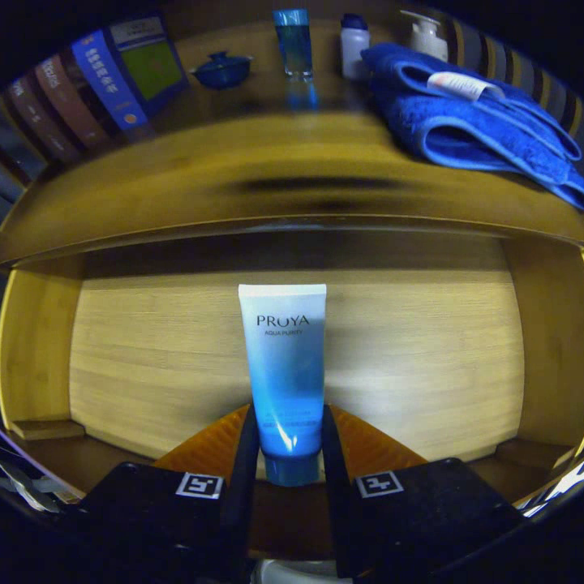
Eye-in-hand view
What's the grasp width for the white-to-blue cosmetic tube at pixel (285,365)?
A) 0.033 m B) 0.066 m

A

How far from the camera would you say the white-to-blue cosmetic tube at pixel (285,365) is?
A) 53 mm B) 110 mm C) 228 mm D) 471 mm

B

